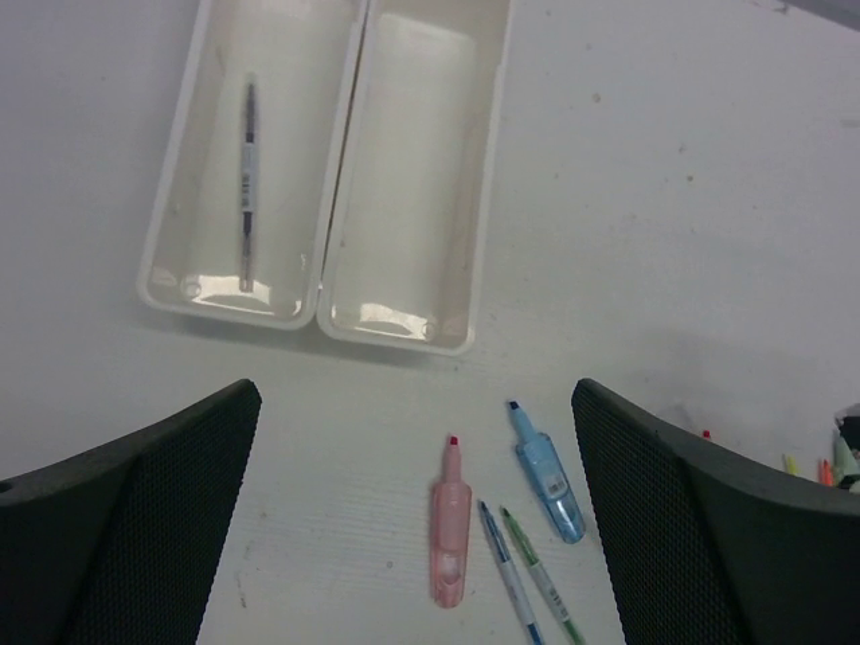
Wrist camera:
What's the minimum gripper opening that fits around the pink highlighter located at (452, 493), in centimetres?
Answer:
2.6 cm
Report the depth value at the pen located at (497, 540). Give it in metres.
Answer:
0.376 m
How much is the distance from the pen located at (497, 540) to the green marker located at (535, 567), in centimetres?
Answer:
3.7 cm
